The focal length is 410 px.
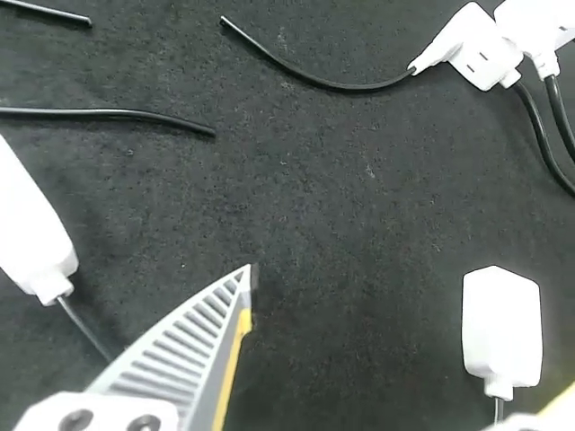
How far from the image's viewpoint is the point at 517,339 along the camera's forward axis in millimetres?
179

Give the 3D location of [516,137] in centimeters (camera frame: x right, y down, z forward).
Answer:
(16.0, -5.0, 27.4)

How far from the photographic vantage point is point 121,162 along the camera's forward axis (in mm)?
170

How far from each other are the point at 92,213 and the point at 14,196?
0.032 meters

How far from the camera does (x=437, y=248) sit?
0.703ft

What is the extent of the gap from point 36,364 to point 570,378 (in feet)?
0.820

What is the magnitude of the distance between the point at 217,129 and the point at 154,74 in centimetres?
3.9

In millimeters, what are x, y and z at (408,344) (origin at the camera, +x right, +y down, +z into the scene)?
(60, 60, 186)

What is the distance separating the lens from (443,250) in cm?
21.5

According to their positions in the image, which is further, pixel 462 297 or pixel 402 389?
pixel 462 297

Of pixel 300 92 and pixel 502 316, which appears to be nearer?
pixel 502 316

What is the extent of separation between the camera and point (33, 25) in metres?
0.179

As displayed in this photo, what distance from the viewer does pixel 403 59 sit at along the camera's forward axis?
0.263m

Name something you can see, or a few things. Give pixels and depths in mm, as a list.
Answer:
- loose white connector [501, 329]: 180 mm

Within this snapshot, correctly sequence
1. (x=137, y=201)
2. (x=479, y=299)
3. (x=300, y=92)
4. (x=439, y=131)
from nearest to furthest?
(x=137, y=201), (x=479, y=299), (x=300, y=92), (x=439, y=131)

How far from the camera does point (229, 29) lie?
0.219 m

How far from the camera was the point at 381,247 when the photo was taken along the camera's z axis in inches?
7.94

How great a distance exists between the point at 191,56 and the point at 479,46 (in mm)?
180
